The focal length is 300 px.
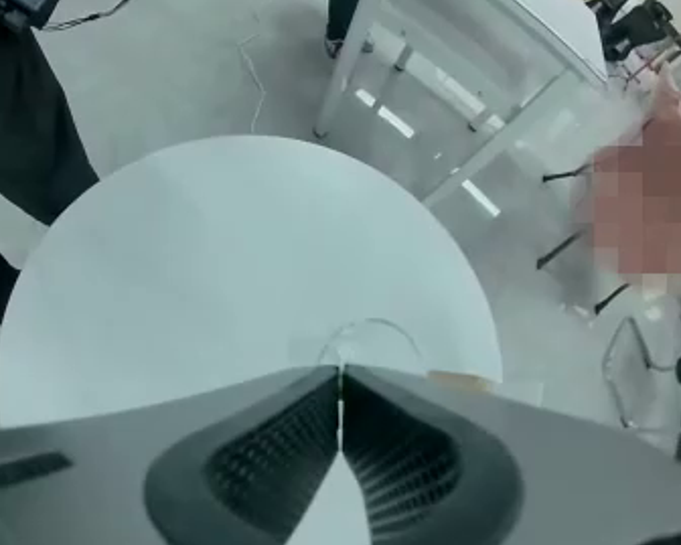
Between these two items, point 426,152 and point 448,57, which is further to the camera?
point 426,152

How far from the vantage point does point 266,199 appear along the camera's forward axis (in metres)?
0.304

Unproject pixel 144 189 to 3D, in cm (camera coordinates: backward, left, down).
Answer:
(-26.2, 19.2, -7.6)

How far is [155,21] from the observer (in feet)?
3.338

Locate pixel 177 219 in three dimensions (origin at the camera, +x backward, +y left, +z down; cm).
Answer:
(-27.2, 15.8, -4.7)

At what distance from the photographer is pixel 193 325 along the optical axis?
26.4 cm

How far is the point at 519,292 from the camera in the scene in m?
1.221

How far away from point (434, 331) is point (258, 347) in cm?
18.3

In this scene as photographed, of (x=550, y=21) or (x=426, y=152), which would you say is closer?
(x=550, y=21)

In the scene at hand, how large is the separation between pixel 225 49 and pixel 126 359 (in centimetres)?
139.4

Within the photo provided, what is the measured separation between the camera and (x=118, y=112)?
35.76 inches

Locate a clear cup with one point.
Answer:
(375, 341)

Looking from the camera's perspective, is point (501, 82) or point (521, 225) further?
point (521, 225)

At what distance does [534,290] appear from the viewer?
125.0cm

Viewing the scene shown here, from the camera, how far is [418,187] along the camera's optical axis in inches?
46.23

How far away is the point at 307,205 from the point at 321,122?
0.857m

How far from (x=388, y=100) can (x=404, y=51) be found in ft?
0.994

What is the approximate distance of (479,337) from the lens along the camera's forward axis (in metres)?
0.340
